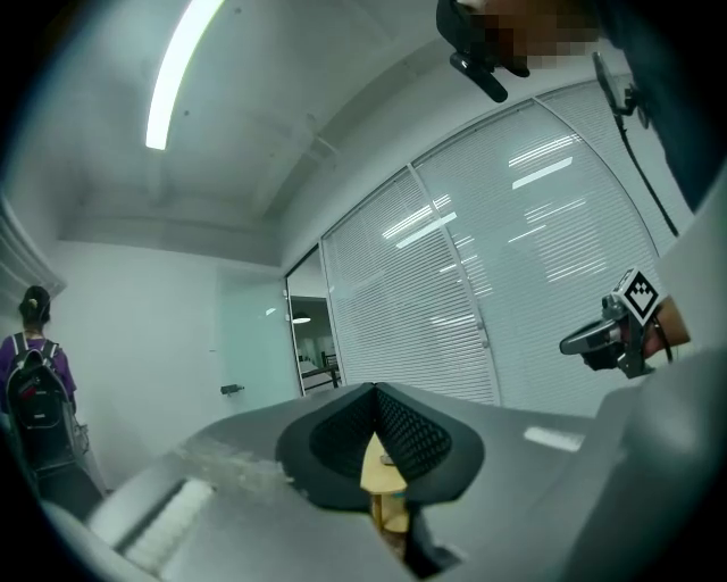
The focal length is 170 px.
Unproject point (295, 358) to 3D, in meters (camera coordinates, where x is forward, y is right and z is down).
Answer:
(1.918, -0.857, 0.795)

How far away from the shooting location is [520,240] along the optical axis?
64.9cm

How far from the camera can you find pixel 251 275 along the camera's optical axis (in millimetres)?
1851

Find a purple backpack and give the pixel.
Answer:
[31, 392]

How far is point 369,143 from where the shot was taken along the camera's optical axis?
1287mm

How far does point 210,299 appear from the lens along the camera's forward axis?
143.2 cm

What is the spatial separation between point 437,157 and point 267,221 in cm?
241.3

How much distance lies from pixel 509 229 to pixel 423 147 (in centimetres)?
81.7

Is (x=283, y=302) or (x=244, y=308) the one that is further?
(x=283, y=302)

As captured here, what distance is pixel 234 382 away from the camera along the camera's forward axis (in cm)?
134.1

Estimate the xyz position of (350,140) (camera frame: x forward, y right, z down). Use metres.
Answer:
(1.473, -0.174, -1.639)

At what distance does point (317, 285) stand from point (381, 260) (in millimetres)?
1816

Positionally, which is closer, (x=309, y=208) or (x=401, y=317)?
(x=401, y=317)

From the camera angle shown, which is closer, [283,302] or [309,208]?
[309,208]

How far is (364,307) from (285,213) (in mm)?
2051

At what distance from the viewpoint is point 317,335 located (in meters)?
4.399

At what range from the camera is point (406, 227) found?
108.5 cm

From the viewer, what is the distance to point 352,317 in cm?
133.5
